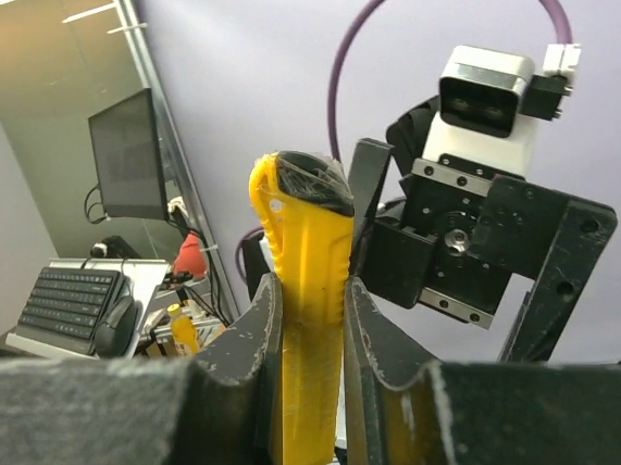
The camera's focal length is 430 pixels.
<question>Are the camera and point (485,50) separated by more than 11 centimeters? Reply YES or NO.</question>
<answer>YES</answer>
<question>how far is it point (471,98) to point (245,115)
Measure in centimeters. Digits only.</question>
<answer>63.0</answer>
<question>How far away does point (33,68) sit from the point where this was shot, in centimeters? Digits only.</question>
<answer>242.9</answer>
